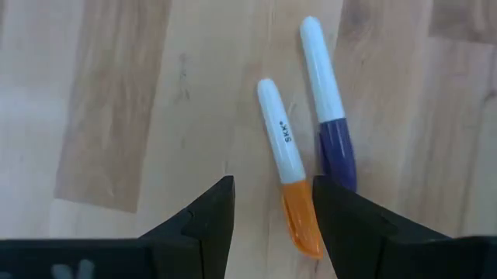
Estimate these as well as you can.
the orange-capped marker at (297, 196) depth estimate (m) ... 0.118
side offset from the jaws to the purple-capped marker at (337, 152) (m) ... 0.030 to the right
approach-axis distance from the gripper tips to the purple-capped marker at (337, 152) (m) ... 0.011
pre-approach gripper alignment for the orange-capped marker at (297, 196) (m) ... 0.012 to the right; 0.010 down
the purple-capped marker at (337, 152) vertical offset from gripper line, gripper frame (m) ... 0.010 up
